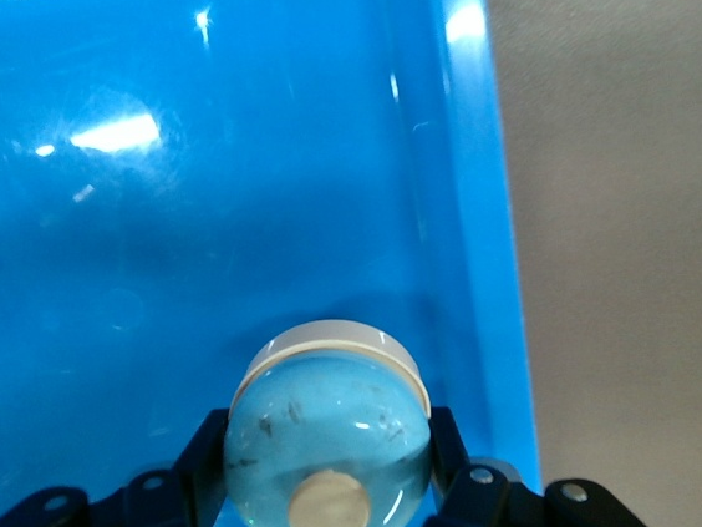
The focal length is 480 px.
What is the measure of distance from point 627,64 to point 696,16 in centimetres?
2.5

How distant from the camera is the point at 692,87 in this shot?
15.6 centimetres

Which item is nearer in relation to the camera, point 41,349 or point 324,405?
point 324,405

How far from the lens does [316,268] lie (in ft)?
0.569

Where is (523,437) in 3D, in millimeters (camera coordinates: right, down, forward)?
(57, 58, 159)

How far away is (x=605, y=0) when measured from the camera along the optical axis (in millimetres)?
150

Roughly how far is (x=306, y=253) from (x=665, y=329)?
139 mm

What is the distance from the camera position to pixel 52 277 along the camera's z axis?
0.178m

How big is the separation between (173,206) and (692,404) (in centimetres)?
21.3

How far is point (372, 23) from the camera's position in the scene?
150 millimetres

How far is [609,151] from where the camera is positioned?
6.40 inches

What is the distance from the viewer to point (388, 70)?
0.154 m

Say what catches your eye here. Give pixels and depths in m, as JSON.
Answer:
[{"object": "bell", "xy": [330, 430], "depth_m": 0.118}]

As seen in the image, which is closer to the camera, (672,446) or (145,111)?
(145,111)

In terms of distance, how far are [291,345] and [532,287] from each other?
0.093m

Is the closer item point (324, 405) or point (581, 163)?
point (324, 405)

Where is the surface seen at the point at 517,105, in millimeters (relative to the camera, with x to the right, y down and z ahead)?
(56, -53, 159)

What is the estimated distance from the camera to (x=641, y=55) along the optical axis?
154mm
